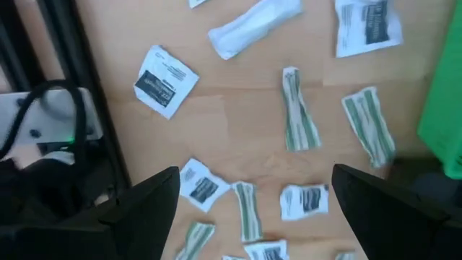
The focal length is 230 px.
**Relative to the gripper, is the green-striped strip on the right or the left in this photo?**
right

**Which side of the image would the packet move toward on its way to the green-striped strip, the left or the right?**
right

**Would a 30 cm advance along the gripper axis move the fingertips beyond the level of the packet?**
yes

